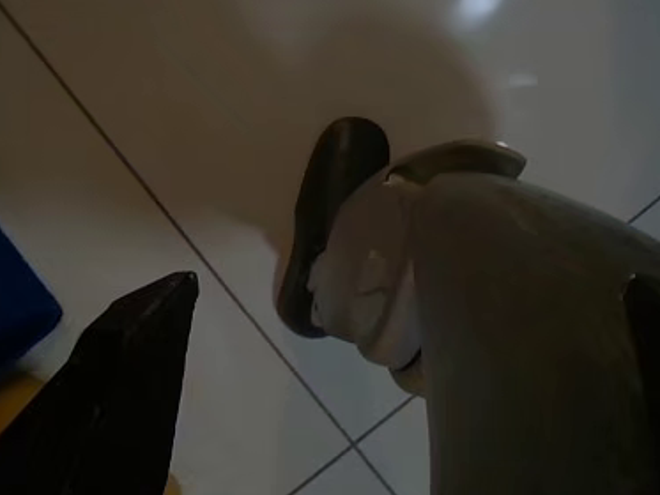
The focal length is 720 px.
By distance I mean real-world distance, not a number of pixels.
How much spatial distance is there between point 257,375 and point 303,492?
0.124 m

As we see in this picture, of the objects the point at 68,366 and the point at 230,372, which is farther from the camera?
the point at 230,372

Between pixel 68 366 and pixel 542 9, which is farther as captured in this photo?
pixel 542 9

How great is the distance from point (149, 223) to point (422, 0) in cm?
31.2

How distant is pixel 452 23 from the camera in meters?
0.642

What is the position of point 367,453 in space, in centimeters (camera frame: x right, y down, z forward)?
(3.6, 19.8, 69.9)

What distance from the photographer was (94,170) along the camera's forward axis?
62.0 cm

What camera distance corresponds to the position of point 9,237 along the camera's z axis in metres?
0.616

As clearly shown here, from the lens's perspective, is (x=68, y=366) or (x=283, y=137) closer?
(x=68, y=366)

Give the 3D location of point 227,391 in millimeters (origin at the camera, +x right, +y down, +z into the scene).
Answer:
(-93, 131, 668)

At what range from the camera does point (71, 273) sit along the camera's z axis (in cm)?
62.8

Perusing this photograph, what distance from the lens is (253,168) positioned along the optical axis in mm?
641

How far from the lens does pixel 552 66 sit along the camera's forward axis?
659mm

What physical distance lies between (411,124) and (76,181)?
295 millimetres

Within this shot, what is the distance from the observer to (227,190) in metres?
0.640

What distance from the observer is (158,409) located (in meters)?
0.096

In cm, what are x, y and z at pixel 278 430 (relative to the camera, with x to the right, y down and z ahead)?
(-4.8, 17.1, 68.2)

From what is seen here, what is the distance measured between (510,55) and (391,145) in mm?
141

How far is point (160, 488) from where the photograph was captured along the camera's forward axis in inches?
3.72

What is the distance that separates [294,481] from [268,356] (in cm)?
12.6

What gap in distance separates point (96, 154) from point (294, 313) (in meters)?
0.221
